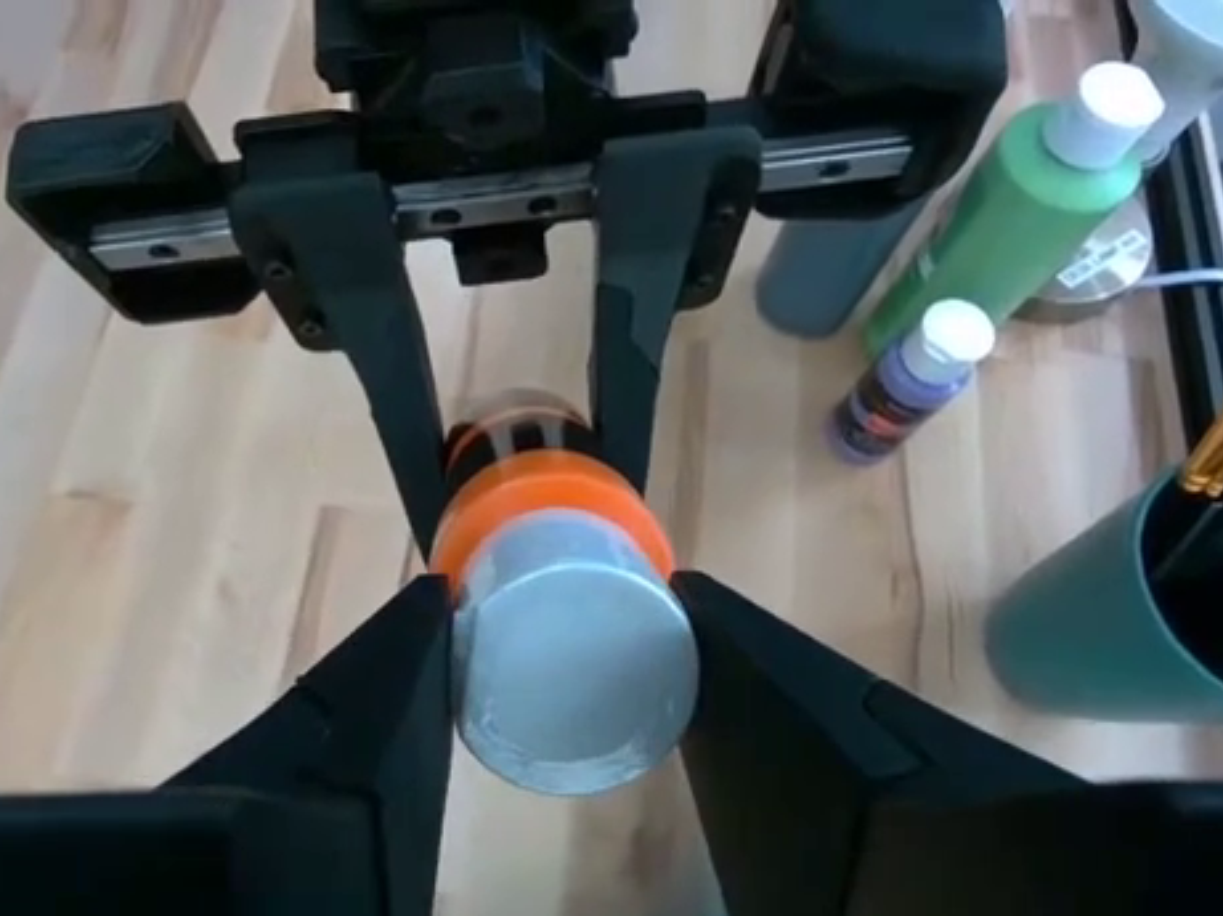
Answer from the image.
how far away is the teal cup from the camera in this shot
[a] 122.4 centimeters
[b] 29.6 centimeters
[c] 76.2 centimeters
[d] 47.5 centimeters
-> [b]
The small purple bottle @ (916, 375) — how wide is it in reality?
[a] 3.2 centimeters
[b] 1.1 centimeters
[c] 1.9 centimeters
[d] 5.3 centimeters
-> [a]
